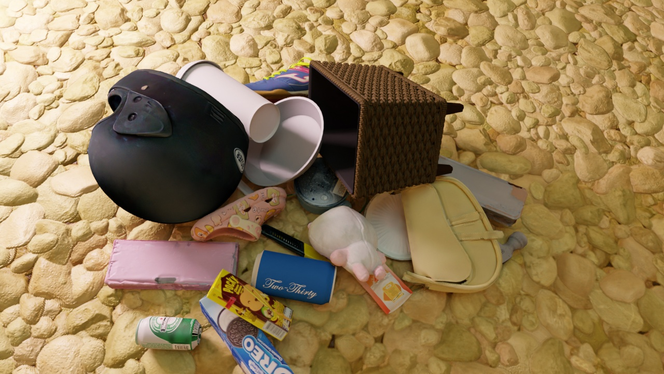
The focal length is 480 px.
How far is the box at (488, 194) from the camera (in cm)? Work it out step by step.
Opposite edges: (438, 163), (526, 197)
Physical span ≈ 19.5 cm
Span in pixels = sqrt((526 - 438)^2 + (197 - 163)^2) = 94 px
Depth = focal length * physical span / span in pixels = 480 * 19.5 / 94 = 99.6 cm
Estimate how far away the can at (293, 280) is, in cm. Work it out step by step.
Opposite edges: (252, 270), (334, 285)
Physical span ≈ 15.2 cm
Span in pixels = sqrt((334 - 252)^2 + (285 - 270)^2) = 83 px
Depth = focal length * physical span / span in pixels = 480 * 15.2 / 83 = 87.9 cm
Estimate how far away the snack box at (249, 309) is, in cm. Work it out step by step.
Opposite edges: (213, 282), (289, 327)
Physical span ≈ 15.2 cm
Span in pixels = sqrt((289 - 213)^2 + (327 - 282)^2) = 88 px
Depth = focal length * physical span / span in pixels = 480 * 15.2 / 88 = 82.9 cm
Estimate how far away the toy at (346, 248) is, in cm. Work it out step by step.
Opposite edges: (311, 222), (384, 277)
Physical span ≈ 17.0 cm
Span in pixels = sqrt((384 - 311)^2 + (277 - 222)^2) = 91 px
Depth = focal length * physical span / span in pixels = 480 * 17.0 / 91 = 89.7 cm
